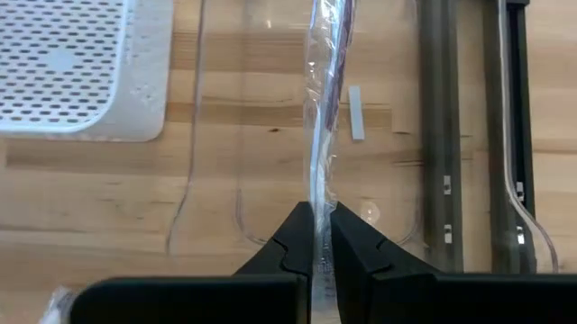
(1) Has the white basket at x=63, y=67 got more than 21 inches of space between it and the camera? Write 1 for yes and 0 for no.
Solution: 0
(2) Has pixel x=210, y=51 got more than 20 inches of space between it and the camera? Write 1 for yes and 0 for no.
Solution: 0
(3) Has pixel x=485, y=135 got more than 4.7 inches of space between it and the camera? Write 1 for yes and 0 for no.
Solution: 1
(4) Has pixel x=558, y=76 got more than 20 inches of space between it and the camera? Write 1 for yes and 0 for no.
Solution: 0
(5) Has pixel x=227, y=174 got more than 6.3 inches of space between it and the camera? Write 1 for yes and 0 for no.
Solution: 1
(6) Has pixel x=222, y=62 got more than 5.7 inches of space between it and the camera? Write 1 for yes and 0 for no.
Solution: 1
